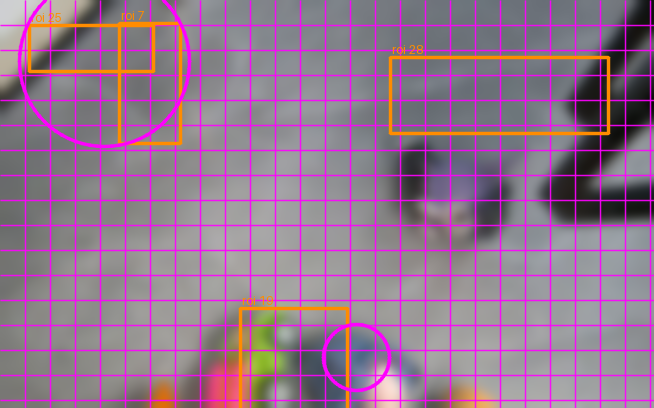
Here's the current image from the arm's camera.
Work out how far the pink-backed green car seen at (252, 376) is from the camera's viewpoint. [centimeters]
19.4 centimeters
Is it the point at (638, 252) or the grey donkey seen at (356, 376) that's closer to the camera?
the grey donkey seen at (356, 376)
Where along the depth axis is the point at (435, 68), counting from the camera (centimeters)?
31.4 centimeters
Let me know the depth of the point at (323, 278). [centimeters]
24.2 centimeters
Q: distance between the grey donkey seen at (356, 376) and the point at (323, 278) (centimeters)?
6.0 centimeters
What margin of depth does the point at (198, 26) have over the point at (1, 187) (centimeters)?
6.3 centimeters
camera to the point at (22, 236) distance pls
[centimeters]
23.3 centimeters
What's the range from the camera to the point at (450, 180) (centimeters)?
25.1 centimeters
